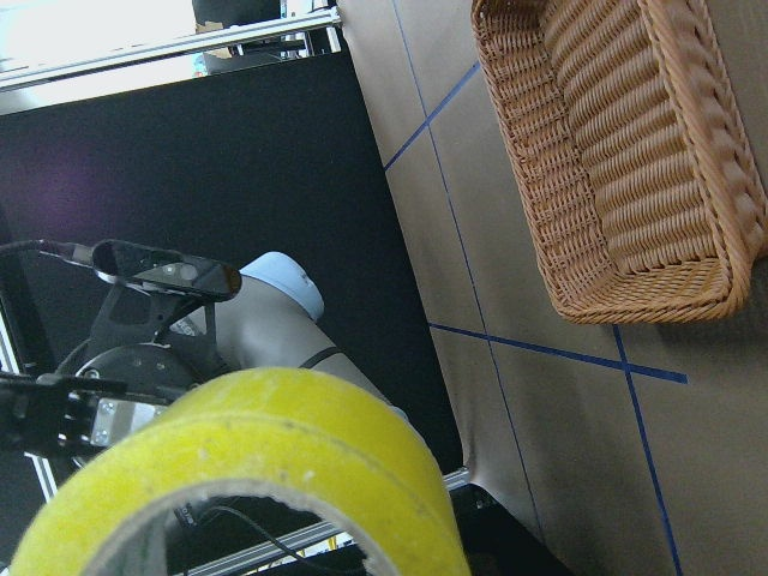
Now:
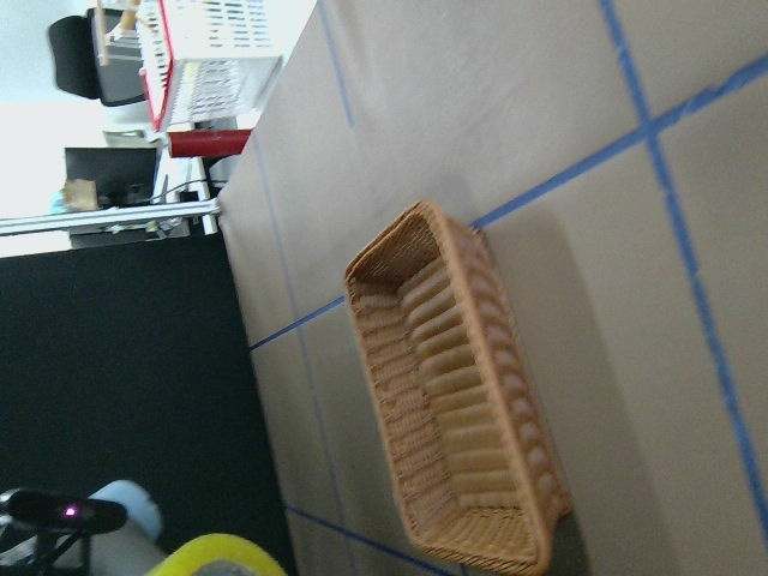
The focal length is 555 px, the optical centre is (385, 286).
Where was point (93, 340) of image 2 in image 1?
[233, 167]
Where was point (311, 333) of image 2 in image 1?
[442, 127]
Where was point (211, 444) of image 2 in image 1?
[354, 266]
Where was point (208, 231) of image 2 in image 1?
[334, 48]
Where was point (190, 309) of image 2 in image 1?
[321, 131]
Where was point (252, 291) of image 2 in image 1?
[381, 103]
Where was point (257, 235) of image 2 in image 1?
[379, 32]
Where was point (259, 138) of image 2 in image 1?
out of view
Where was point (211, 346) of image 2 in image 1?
[345, 168]
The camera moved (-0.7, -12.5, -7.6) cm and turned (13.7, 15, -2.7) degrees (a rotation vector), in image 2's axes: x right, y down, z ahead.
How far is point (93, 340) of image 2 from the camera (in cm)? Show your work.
In image 1: (233, 167)
Lens distortion: small
With the camera's turn undone = (233, 167) rotated by (-13.7, -15, 2.7) degrees = (70, 285)
Disparity in y = 285 - 340 = -55 px
Pixels from centre = 285 - 286 = -1 px
Depth = (focal length * move down - pixels from centre * move ahead) / disparity = (555 * (-12.5) - (-1) * (-7.6)) / (-55) = (-6937.5 - 7.6) / (-55) = -6945.1 / (-55) = 126.3 cm
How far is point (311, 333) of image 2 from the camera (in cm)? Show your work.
In image 1: (442, 127)
Lens distortion: small
With the camera's turn undone = (442, 127) rotated by (-13.7, -15, 2.7) degrees = (300, 263)
Disparity in y = 263 - 333 = -70 px
Pixels from centre = 263 - 286 = -23 px
Depth = (focal length * move down - pixels from centre * move ahead) / disparity = (555 * (-12.5) - (-23) * (-7.6)) / (-70) = (-6937.5 - 174.8) / (-70) = -7112.3 / (-70) = 101.6 cm
